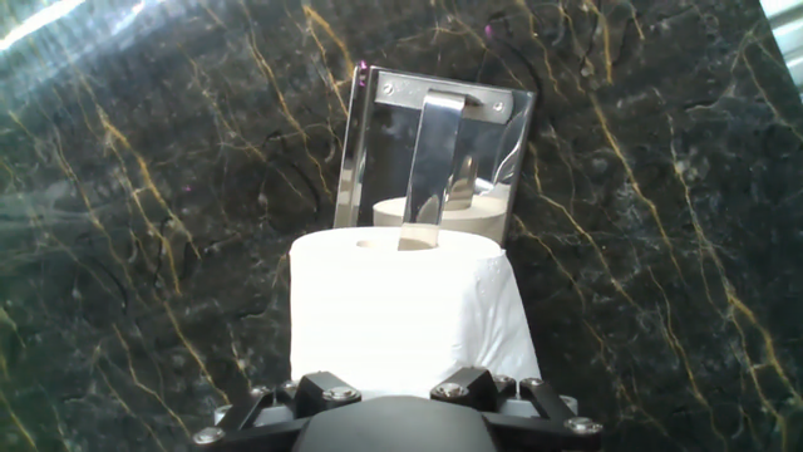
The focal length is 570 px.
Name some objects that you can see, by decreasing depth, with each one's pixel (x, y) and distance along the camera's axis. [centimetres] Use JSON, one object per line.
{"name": "white toilet paper roll", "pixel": [486, 216], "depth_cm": 33.1}
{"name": "metal toilet paper holder", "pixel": [438, 145], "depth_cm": 26.4}

